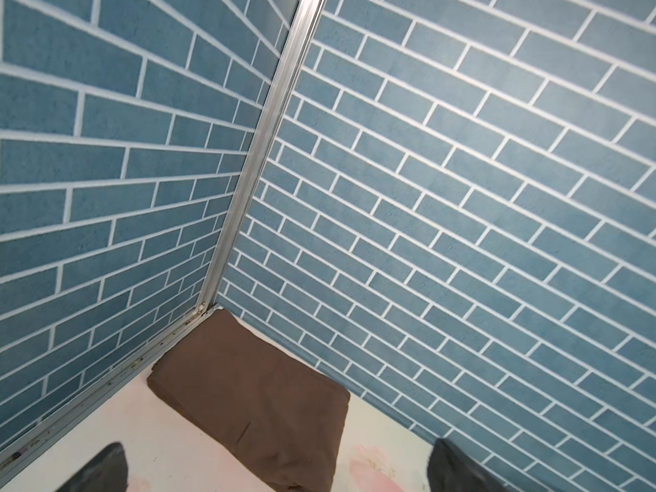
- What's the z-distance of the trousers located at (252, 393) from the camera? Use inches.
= 19.6
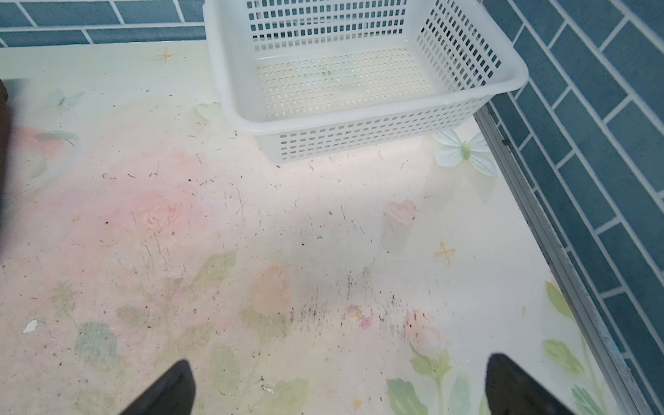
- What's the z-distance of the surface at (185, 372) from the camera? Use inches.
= 3.5
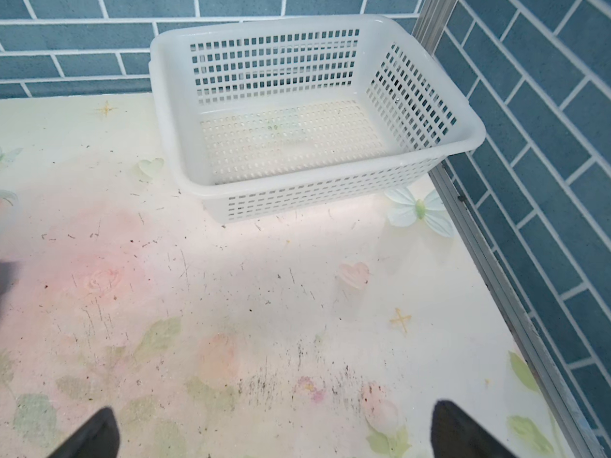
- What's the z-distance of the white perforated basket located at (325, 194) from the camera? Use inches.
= 15.6
